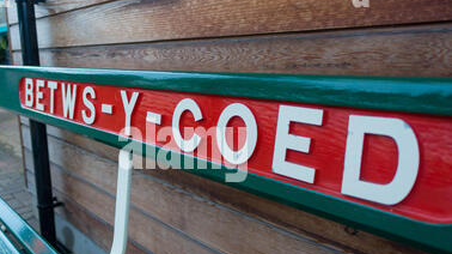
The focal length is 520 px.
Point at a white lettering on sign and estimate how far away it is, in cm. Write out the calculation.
Position in the image: (263, 139)
Endpoints: (19, 92), (446, 179)
Size in pixels = √((446 - 19)² + (179 - 92)²) = 436 px
True size ≈ 63.6 cm
Distance = focal length × true size / size in pixels = 520 × 63.6 / 436 = 75.9 cm
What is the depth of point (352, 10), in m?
0.810
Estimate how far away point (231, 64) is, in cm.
99.7
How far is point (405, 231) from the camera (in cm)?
64.9
